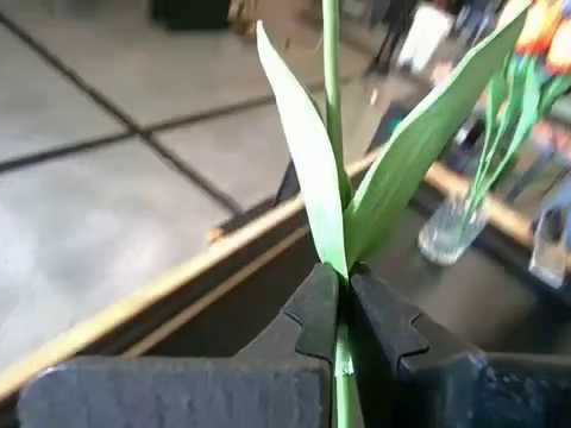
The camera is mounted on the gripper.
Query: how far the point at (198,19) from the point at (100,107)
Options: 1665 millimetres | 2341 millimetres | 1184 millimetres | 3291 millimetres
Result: 1665 millimetres
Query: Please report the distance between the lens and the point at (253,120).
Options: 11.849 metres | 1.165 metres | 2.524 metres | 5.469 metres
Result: 2.524 metres
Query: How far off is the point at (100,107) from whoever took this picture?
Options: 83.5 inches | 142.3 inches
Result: 83.5 inches
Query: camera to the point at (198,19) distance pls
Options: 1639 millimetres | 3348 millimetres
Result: 3348 millimetres
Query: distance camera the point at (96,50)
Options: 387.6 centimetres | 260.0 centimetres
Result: 260.0 centimetres
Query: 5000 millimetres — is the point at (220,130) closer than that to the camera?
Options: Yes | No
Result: Yes
